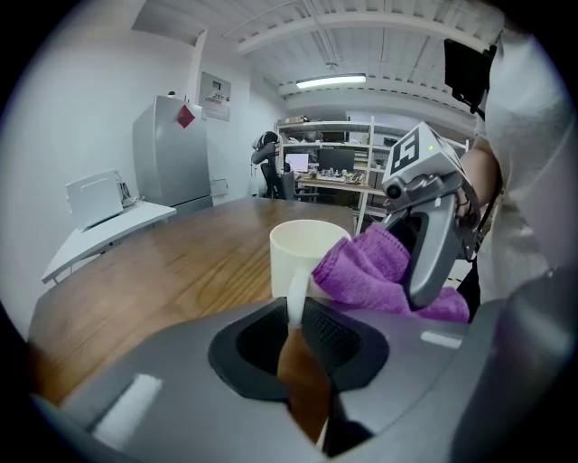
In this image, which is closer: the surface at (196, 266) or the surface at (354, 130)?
The surface at (196, 266)
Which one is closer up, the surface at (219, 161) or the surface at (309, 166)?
The surface at (219, 161)
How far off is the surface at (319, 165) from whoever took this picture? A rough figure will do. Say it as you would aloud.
Eight feet
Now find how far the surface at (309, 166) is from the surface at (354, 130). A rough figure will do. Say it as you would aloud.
Five feet
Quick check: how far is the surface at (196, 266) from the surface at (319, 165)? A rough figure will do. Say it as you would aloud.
Nine feet
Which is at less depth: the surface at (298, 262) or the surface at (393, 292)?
The surface at (393, 292)
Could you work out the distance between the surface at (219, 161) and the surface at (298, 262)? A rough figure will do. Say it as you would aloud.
Seven feet
